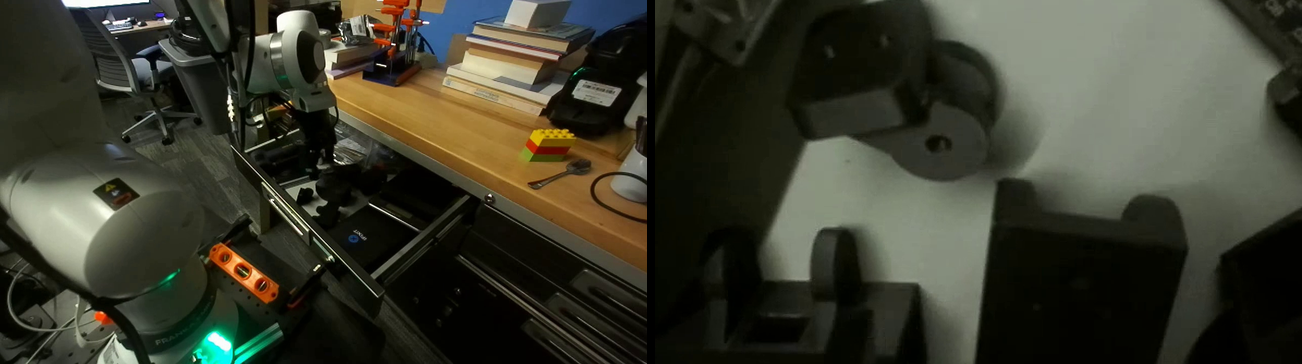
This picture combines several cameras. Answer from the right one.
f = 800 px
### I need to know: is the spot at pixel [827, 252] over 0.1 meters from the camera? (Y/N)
Y.

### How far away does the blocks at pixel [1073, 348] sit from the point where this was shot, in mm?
202 millimeters.

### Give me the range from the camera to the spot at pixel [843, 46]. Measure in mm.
193 millimeters.

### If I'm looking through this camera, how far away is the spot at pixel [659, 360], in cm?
22.9 centimeters.

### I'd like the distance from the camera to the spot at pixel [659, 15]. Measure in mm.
183 millimeters.

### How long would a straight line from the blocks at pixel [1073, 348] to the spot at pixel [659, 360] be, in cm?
12.2 centimeters.

